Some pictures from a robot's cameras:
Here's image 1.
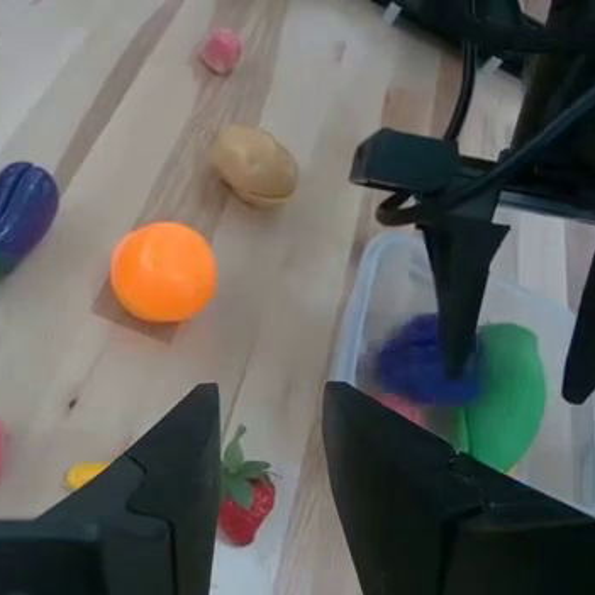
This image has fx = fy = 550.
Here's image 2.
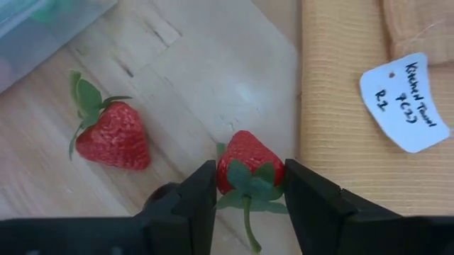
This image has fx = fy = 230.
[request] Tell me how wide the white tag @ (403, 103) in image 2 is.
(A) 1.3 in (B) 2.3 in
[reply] (A) 1.3 in
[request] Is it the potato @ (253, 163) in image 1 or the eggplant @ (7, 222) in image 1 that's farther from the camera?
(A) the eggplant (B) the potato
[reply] (B) the potato
